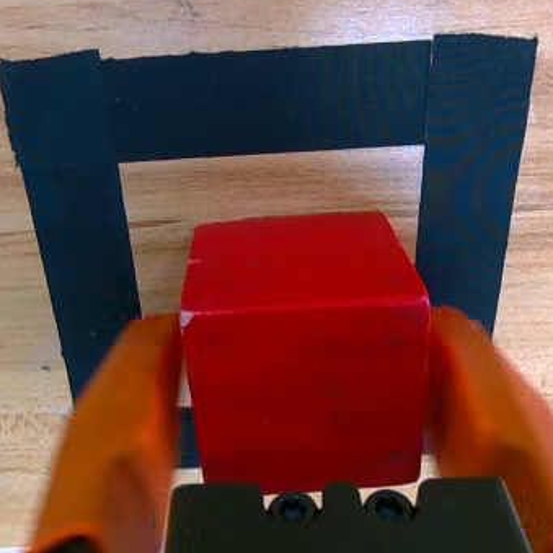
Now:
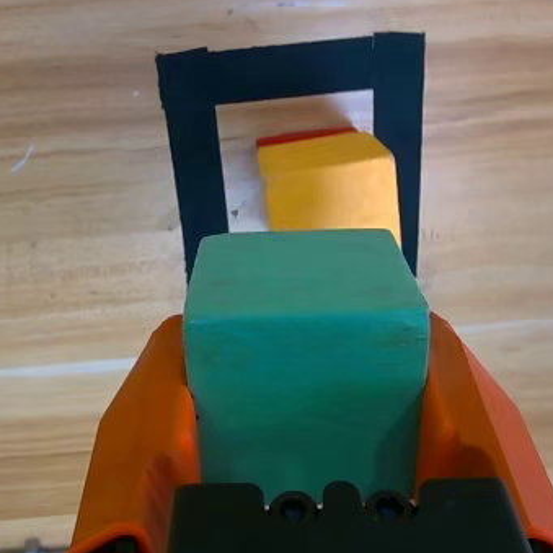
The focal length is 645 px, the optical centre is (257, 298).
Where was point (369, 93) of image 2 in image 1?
[417, 153]
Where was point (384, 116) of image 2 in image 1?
[441, 196]
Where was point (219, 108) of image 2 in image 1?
[126, 168]
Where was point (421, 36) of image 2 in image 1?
[530, 45]
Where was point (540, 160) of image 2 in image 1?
out of view
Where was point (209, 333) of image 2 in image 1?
moved
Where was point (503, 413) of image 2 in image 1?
on the gripper
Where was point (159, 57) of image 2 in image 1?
[2, 67]
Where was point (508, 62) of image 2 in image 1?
out of view
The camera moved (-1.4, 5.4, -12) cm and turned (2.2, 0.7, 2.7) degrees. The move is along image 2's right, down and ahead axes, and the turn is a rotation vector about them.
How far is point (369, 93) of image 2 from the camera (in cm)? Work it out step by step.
In image 1: (417, 153)
Lens distortion: small
With the camera's turn undone = (417, 153) rotated by (-2.2, -0.7, -2.7) degrees = (401, 172)
Shift in y = 172 − 93 = 79 px
Pixels from centre = 172 − 298 = -126 px
Depth = (focal length × move down − pixels from centre × move ahead) ÷ shift = (645 × 5.4 − (-126) × (-12)) ÷ 79 = (3483 − 1512) ÷ 79 = 1971 ÷ 79 = 24.9 cm
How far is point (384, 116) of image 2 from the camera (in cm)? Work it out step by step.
In image 1: (441, 196)
Lens distortion: small
With the camera's turn undone = (441, 196) rotated by (-2.2, -0.7, -2.7) degrees = (427, 213)
Shift in y = 213 − 116 = 97 px
Pixels from centre = 213 − 298 = -85 px
Depth = (focal length × move down − pixels from centre × move ahead) ÷ shift = (645 × 5.4 − (-85) × (-12)) ÷ 97 = (3483 − 1020) ÷ 97 = 2463 ÷ 97 = 25.4 cm
